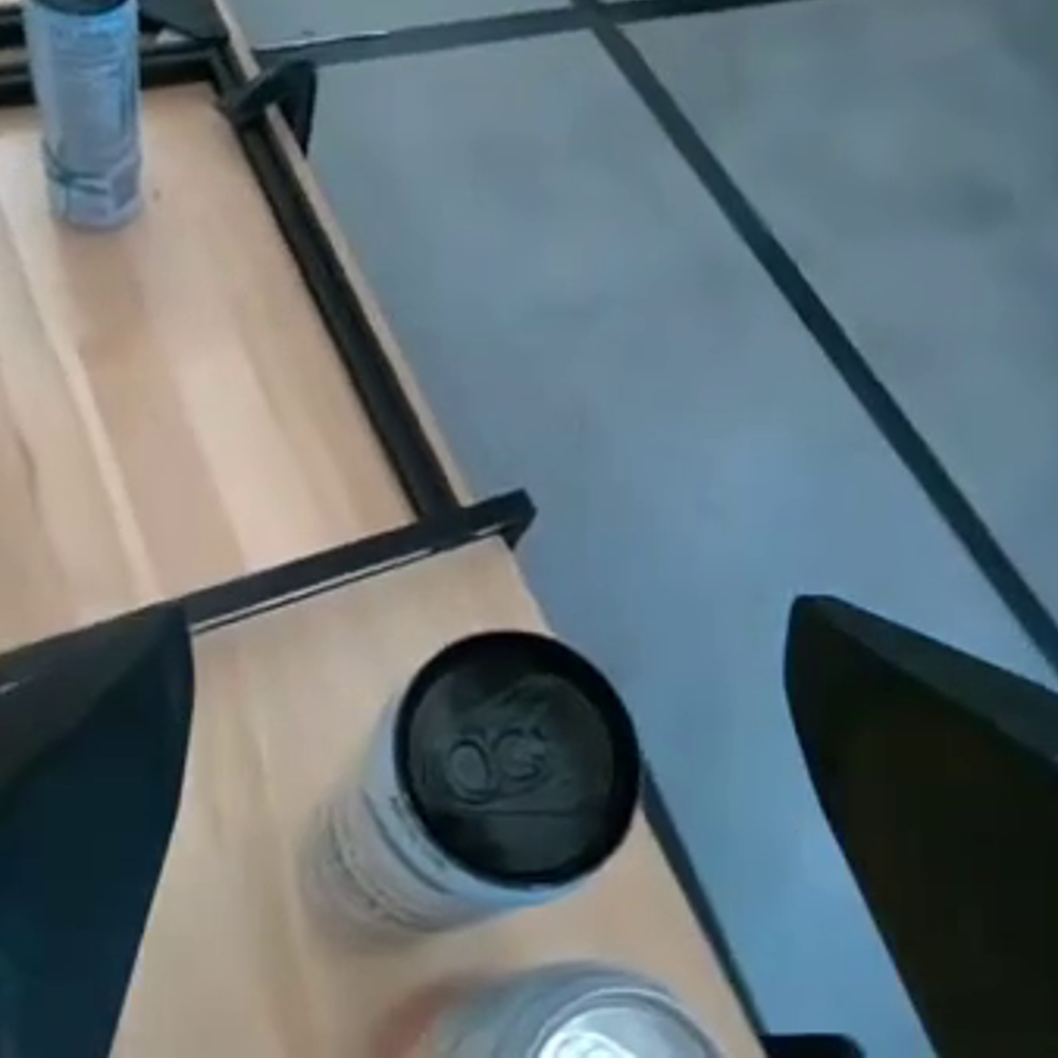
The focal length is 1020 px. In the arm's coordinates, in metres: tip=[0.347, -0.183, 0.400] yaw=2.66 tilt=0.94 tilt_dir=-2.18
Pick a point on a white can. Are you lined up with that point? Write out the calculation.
White can: at (483, 777)
Going straight down, the gripper lands at: (283, 981)
Error right in the picture ≈ 0.027 m
Error up in the picture ≈ 0.021 m
Picture right, in the arm's axes = (cos(yaw), sin(yaw)) = (cos(2.66), sin(2.66)) = (-0.886, 0.463)
Picture up, in the arm's axes = (-sin(yaw), cos(yaw)) = (-0.463, -0.886)
Move = error right × picture right + error up × picture up = 0.027 × (-0.886, 0.463) + 0.021 × (-0.463, -0.886) = (-0.034, -0.006) m
Goal = tip + move = (0.347, -0.183) + (-0.034, -0.006) = (0.313, -0.189) m
Length of the move = √((-0.034)² + (-0.006)²) = 0.035 m
Lined up (within 0.02 m)? 0.035 ≥ 0.02, so no
